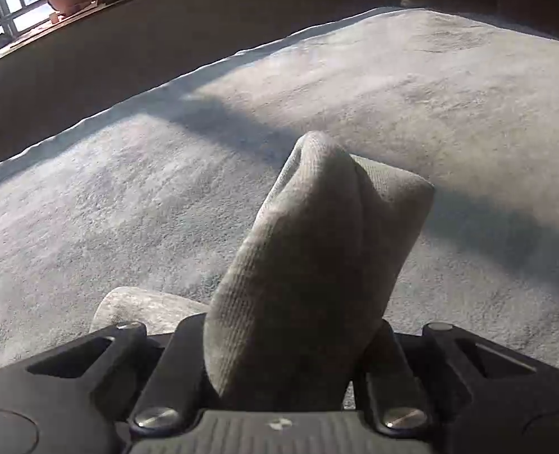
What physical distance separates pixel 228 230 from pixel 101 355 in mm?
284

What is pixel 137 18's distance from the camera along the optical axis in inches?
49.25

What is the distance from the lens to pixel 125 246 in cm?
38.0

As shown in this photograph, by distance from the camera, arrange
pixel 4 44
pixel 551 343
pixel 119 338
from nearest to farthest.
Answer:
pixel 119 338, pixel 551 343, pixel 4 44

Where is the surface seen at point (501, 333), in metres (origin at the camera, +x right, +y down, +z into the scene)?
(0.134, 0.066, 0.223)

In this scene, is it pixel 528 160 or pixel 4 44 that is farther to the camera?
pixel 4 44

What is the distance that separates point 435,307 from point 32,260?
0.402 m

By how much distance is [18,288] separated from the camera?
372 mm

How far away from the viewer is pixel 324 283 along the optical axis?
0.081 m

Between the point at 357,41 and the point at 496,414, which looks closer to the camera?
the point at 496,414

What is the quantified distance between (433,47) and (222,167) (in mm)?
383

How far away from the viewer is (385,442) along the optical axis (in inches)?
2.21

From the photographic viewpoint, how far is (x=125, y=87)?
134.2 cm

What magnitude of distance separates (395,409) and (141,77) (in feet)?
4.873

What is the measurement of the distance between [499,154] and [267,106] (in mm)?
299

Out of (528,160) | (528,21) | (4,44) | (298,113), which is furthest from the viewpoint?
(4,44)

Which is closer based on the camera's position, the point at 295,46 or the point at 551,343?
the point at 551,343

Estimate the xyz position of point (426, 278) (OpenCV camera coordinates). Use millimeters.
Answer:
(100, 36, 271)

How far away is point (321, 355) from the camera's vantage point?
81 mm

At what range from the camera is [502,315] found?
232 millimetres

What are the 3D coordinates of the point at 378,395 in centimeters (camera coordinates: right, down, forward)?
(1.7, 2.9, 6.7)

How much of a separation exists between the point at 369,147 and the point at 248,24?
3.906ft

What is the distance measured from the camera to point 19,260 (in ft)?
1.341
